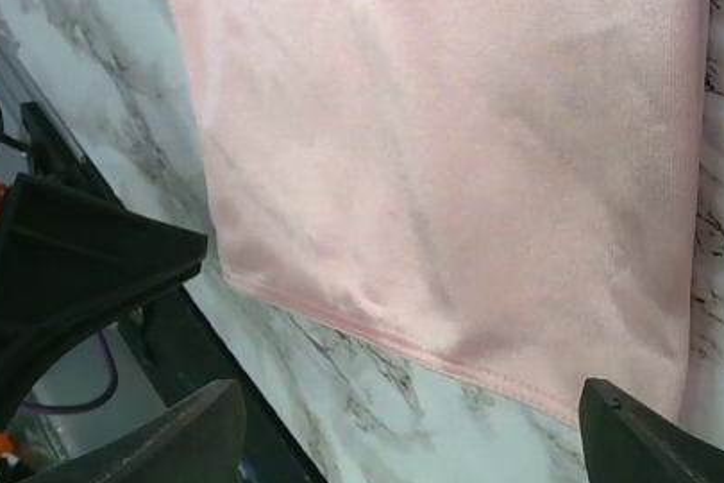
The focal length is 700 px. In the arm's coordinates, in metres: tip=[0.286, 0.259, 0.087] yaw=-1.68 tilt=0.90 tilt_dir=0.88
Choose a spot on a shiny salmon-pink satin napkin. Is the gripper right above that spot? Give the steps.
Shiny salmon-pink satin napkin: at (446, 67)
Going straight down, the gripper lands at: (603, 298)
Gap right in the picture ≈ -0.056 m
Gap up in the picture ≈ 0.057 m
Picture right, in the arm's axes = (cos(yaw), sin(yaw)) = (cos(-1.68), sin(-1.68)) = (-0.109, -0.994)
Picture up, in the arm's axes = (-sin(yaw), cos(yaw)) = (0.994, -0.109)
Move = gap right * picture right + gap up * picture up = -0.056 * (-0.109, -0.994) + 0.057 * (0.994, -0.109) = (0.063, 0.049) m
New position = tip + move = (0.286, 0.259) + (0.063, 0.049) = (0.349, 0.308) m
Length of the move = sqrt(0.063^2 + 0.049^2) = 0.080 m
Lined up (within 0.02 m)? 0.080 >= 0.02, so no
